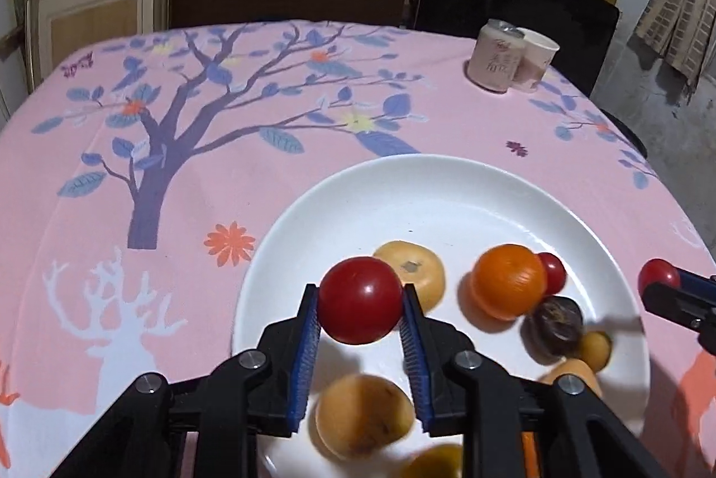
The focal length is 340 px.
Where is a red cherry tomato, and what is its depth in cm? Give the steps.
Pixel: (362, 297)
Opposite edges: (359, 256), (359, 344)
Size in pixels = 344 - 256 = 88 px
True size ≈ 2.9 cm
Depth = focal length * true size / size in pixels = 340 * 2.9 / 88 = 11.2 cm
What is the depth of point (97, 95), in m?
0.292
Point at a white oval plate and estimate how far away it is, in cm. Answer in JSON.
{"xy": [458, 207], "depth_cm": 24.5}
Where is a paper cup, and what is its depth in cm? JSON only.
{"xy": [542, 47], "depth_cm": 39.1}
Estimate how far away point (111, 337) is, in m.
0.149
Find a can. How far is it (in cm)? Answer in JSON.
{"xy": [498, 52], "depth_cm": 38.6}
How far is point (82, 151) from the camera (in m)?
0.233
